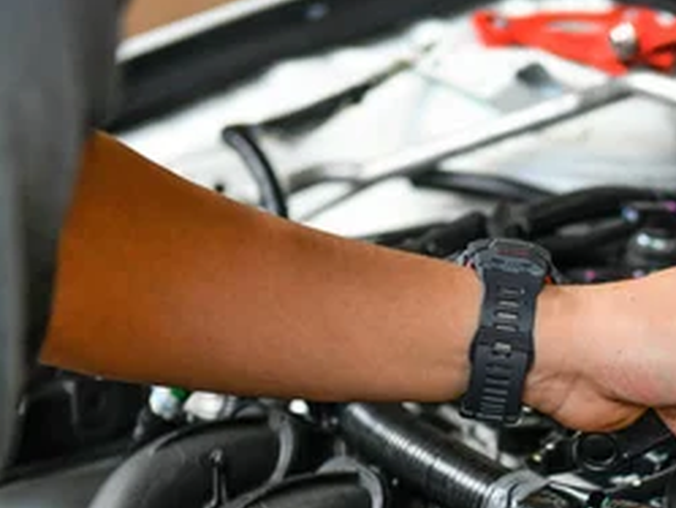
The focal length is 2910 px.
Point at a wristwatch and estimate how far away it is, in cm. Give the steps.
Location: (503, 324)
Opposite edges: (492, 422), (511, 240)
Span in pixels = sqrt((511 - 492)**2 + (422 - 240)**2) = 183 px
True span ~ 7.2 cm
Depth = focal length * true span / span in pixels = 2910 * 7.2 / 183 = 114.5 cm
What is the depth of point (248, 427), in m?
1.345
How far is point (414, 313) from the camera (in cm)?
112.7
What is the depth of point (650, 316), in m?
1.152
